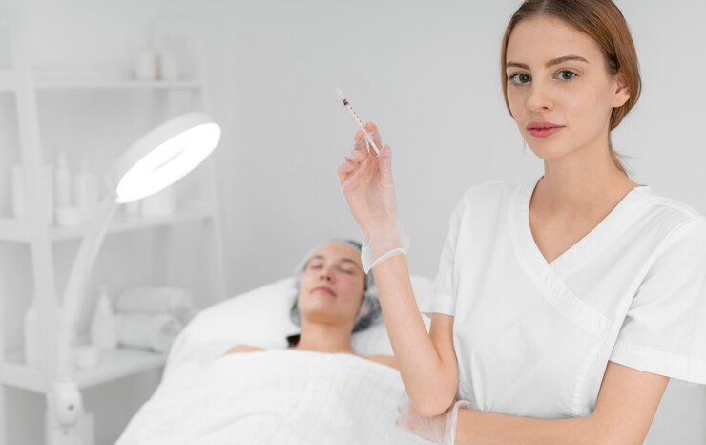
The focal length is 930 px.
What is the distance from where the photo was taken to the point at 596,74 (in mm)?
1265

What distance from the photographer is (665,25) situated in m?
2.08

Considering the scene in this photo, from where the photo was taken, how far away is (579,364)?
1.28m

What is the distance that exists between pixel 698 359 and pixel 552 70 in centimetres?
43

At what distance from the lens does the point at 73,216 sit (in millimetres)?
2490

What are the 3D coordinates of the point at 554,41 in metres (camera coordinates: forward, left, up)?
(1.26, -0.27, 0.25)

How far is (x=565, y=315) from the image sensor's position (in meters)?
1.31

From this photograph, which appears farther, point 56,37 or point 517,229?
point 56,37

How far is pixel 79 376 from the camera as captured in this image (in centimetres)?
248

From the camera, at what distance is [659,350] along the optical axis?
1.22 m

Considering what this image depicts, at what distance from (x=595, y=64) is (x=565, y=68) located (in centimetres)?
4

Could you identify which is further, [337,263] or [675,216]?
[337,263]

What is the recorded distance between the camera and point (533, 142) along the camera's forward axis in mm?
1277

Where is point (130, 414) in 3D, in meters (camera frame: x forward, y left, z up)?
(2.98, 0.72, -0.62)

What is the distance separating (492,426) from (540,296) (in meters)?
0.20

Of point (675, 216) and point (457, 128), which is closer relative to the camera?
point (675, 216)

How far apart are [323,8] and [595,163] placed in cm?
159

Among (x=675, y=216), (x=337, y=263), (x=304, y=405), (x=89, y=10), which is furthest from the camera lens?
(x=89, y=10)

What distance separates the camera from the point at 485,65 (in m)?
2.41

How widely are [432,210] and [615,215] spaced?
125 cm

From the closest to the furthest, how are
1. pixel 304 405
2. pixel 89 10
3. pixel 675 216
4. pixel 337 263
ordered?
pixel 675 216 < pixel 304 405 < pixel 337 263 < pixel 89 10

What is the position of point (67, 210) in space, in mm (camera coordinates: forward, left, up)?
(2473, 761, 32)

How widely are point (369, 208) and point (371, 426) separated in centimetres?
59
